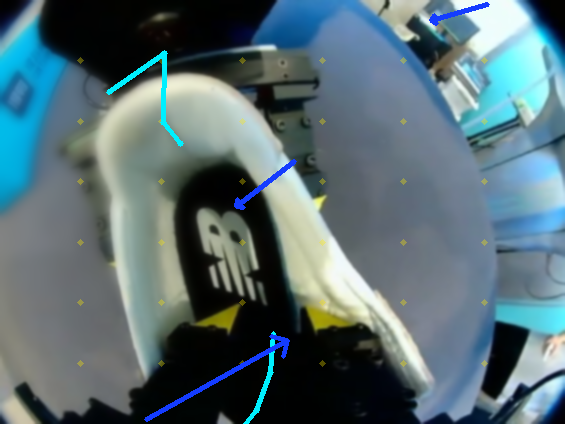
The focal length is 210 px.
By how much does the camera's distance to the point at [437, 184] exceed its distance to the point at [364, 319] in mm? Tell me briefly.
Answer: by 127 mm
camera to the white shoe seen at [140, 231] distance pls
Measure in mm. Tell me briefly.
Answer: 64 mm.
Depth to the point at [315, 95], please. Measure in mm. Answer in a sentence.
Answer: I'd estimate 88 mm.
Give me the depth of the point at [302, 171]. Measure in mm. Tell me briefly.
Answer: Looks like 101 mm.
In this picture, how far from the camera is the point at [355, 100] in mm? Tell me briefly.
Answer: 199 mm.
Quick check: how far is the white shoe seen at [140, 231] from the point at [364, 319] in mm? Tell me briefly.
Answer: About 96 mm apart.
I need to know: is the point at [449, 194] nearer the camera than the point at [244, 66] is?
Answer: no
